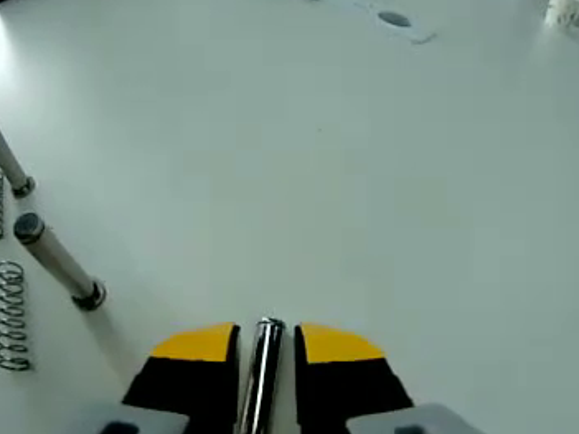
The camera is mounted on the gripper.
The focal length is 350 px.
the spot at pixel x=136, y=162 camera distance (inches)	7.2
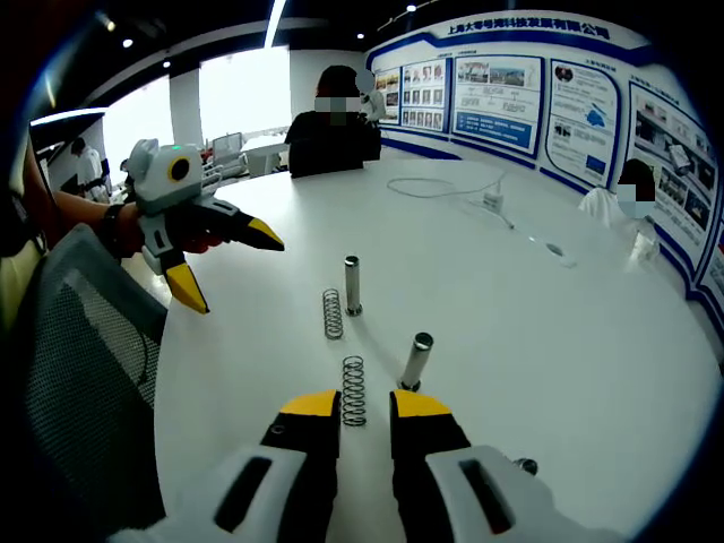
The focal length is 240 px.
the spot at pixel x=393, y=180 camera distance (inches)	23.0
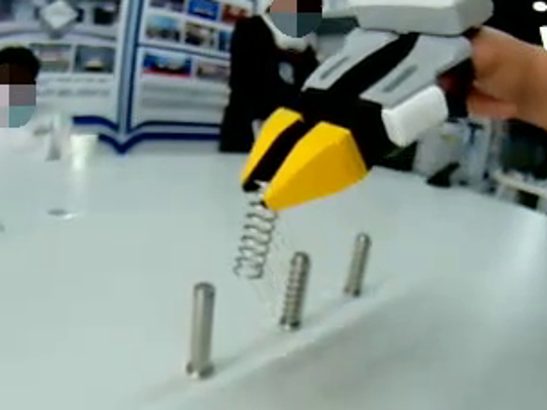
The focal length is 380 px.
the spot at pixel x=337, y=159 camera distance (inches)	6.4
